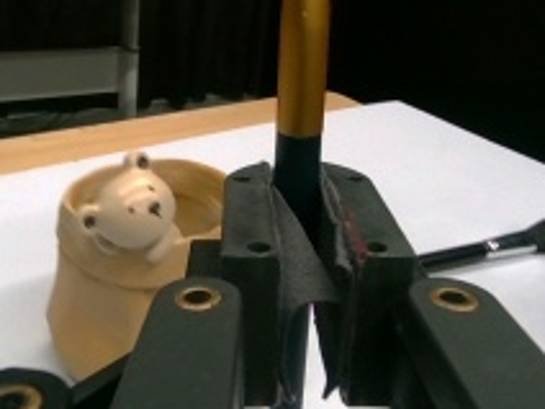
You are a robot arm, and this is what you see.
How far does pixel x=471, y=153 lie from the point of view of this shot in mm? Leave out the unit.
545
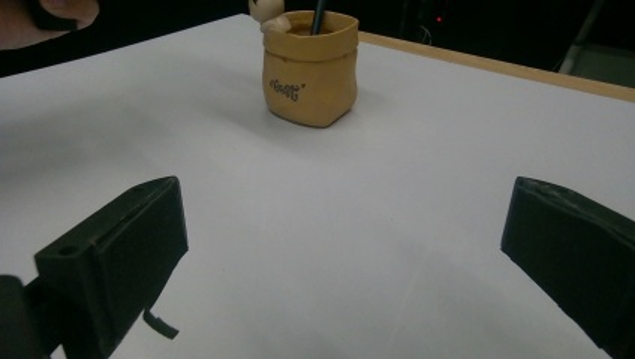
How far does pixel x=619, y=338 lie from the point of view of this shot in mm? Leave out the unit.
64
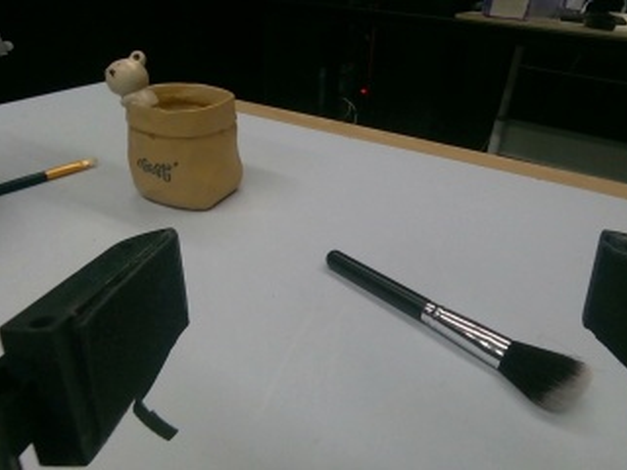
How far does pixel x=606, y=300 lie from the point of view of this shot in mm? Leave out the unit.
78
